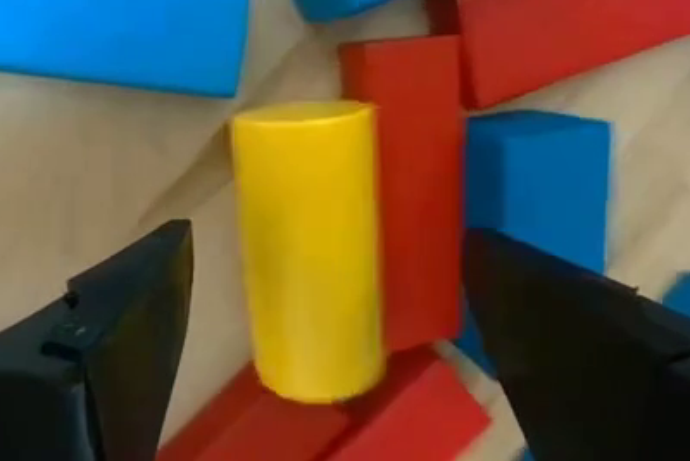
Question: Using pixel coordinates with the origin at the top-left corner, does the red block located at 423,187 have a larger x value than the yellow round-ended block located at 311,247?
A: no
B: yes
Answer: B

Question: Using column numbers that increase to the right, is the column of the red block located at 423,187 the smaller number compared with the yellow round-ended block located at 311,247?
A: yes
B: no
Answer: B

